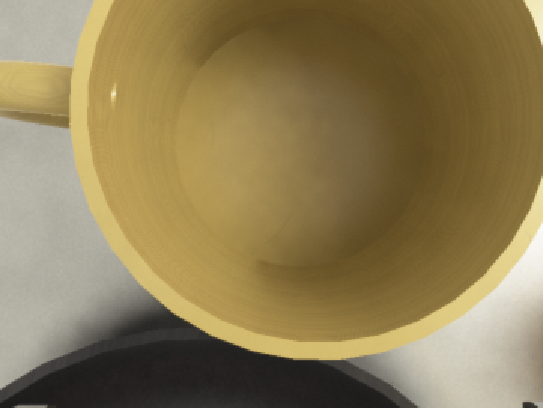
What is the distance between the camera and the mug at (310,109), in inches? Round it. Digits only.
8
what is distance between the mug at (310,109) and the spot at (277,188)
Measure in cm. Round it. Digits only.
3
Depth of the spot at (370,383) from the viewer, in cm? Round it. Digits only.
18
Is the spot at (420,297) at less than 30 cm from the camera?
yes
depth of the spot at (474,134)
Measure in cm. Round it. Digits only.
16
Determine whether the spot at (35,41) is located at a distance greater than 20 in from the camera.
no
